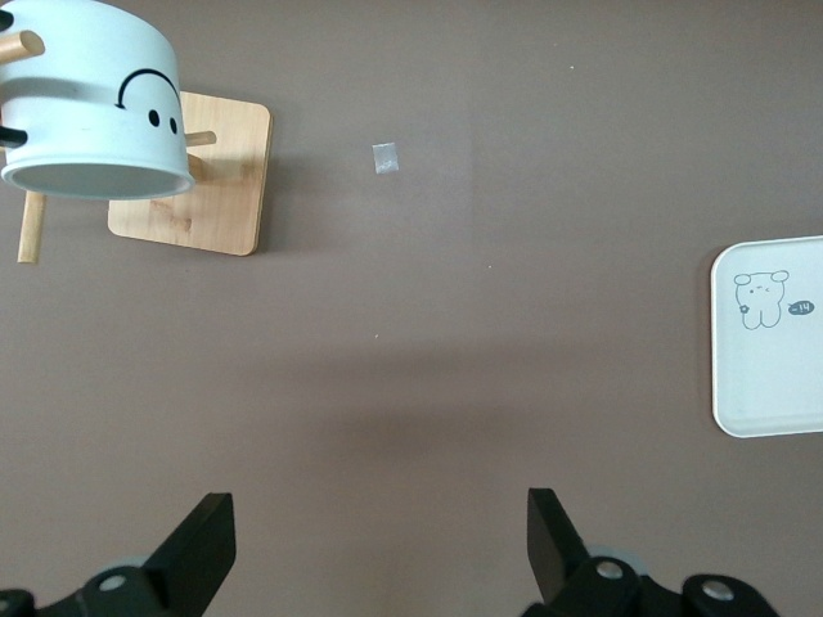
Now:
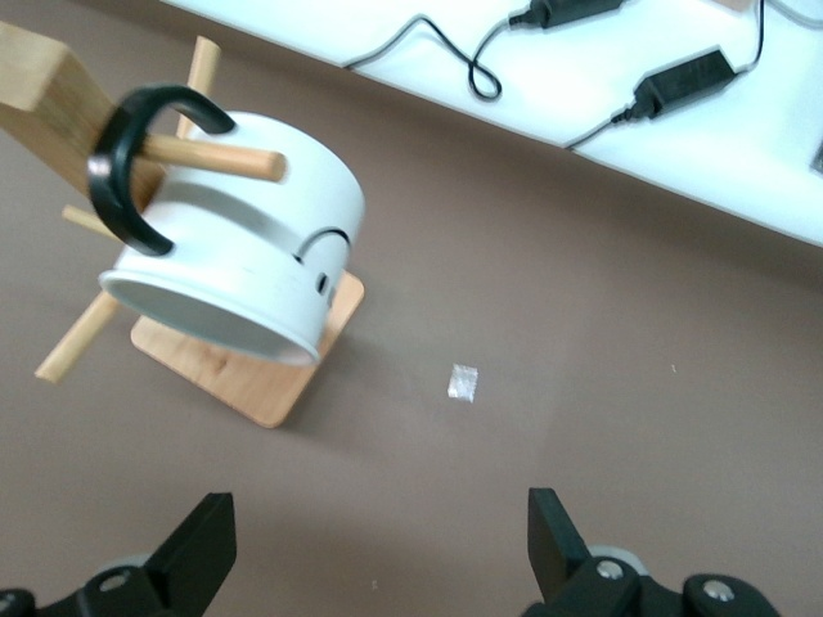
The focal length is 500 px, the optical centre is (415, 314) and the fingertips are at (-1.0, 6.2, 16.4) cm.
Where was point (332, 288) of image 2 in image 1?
[170, 120]
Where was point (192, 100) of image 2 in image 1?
out of view
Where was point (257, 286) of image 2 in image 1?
[99, 138]
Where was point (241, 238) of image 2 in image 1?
[66, 107]
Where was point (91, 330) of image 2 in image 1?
[35, 219]
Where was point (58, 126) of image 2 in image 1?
out of view
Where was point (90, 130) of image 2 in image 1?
out of view
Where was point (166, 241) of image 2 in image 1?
[18, 131]
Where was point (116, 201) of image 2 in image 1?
out of view
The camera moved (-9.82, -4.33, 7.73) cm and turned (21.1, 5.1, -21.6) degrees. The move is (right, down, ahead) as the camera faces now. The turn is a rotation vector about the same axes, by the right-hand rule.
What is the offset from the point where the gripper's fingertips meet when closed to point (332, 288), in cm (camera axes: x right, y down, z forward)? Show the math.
Match in image 1: (170, 120)
Lens distortion: small
With the camera's turn undone = (170, 120) rotated by (-21.1, -5.1, 21.6) degrees = (193, 227)
Shift in x = 193 − 332 = -139 px
Pixels from centre = 193 − 415 = -222 px
Depth = (focal length × move right − pixels from centre × move ahead) ÷ shift = (500 × (-9.82) − (-222) × 7.73) ÷ (-139) = (-4910 − (-1716.06)) ÷ (-139) = -3193.94 ÷ (-139) = 23.0 cm
Right of the camera = (x − centre x) × depth ÷ focal length = (332 − 415) × 23.0 ÷ 500 = -3.8 cm
Down from the camera = (y − centre y) × depth ÷ focal length = (288 − 314) × 23.0 ÷ 500 = -1.2 cm
Offset = (right, down, depth) − fingertips = (-3.8, -1.2, 23.0) − (-1.0, 6.2, 16.4) = (-2.8, -7.4, 6.6) cm
Between the fingers? no
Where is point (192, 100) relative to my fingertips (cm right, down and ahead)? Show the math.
Match in image 1: out of view, so can't triangulate
Estimated depth ≈ 18.2 cm
Right of the camera = (x − centre x) × depth ÷ focal length = (192 − 415) × 18.2 ÷ 500 = -8.1 cm
Down from the camera = (y − centre y) × depth ÷ focal length = (100 − 314) × 18.2 ÷ 500 = -7.8 cm
Offset = (right, down, depth) − fingertips = (-8.1, -7.8, 18.2) − (-1.0, 6.2, 16.4) = (-7.1, -14.0, 1.8) cm
Between the fingers? no
